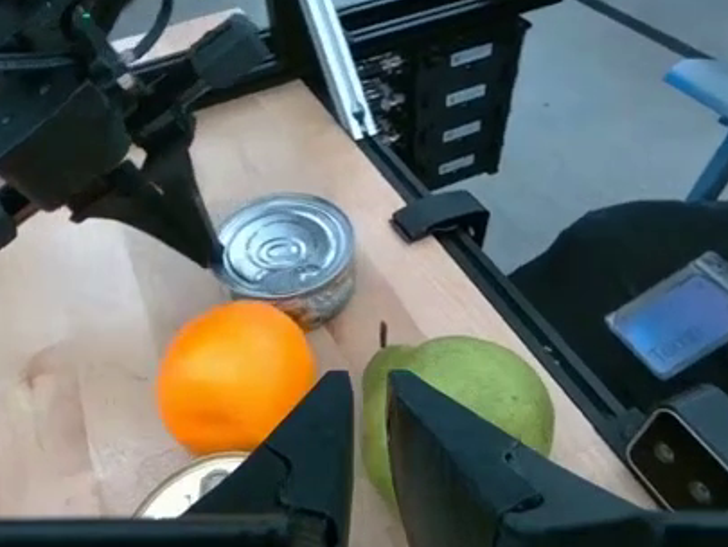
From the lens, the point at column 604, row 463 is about 0.28 metres away.
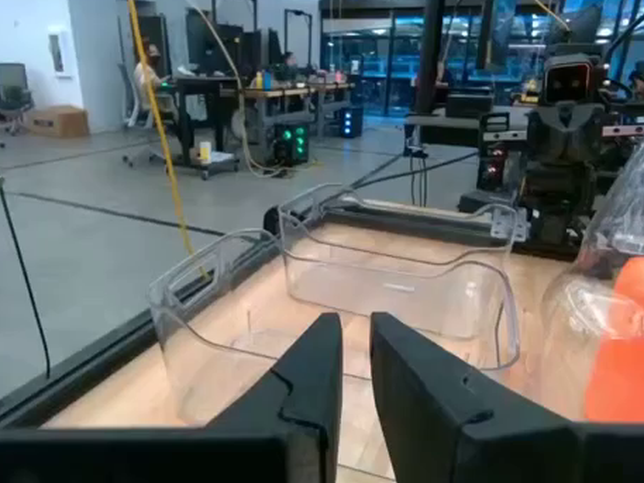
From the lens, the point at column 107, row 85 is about 5.89 metres away.
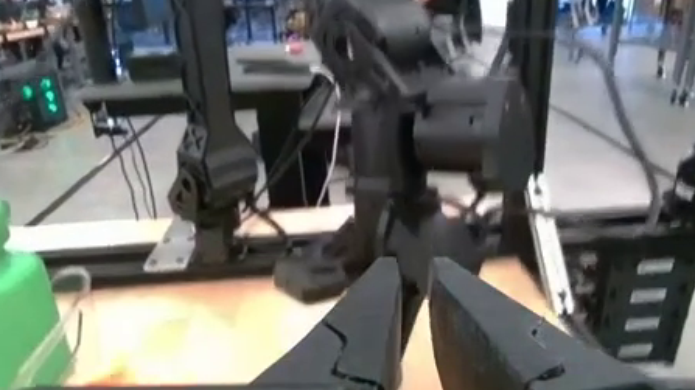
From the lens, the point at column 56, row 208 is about 2.87 metres away.
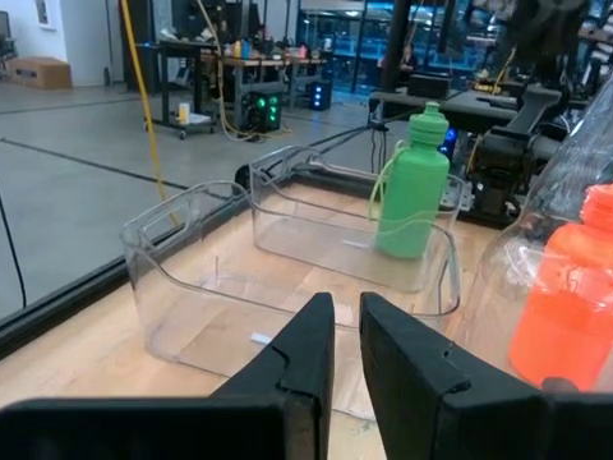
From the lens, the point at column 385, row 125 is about 1.23 metres away.
